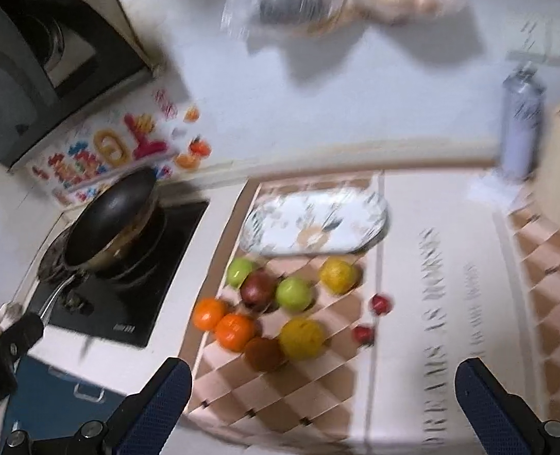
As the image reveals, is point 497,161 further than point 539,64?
Yes

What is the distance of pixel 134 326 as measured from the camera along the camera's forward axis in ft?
1.959

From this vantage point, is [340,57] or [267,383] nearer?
[267,383]

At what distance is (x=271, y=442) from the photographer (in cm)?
43.8

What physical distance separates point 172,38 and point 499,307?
0.786m

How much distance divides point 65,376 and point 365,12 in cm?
110.0

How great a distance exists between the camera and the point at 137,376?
20.34 inches

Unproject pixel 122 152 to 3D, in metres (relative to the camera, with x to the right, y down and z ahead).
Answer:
(-0.464, -0.230, 0.839)

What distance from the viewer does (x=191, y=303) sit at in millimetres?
593

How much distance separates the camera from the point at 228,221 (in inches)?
28.48

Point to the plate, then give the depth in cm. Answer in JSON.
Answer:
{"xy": [315, 223], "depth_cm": 61.4}

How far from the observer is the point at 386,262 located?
0.507 metres

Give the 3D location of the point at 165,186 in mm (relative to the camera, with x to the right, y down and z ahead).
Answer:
(-341, -126, 899)

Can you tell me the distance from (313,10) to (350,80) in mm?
193

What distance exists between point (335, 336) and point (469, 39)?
58.0 cm

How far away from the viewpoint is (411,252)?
1.653 ft

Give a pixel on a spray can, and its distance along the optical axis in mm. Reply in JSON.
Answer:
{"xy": [521, 120], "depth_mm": 434}

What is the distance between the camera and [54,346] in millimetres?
668
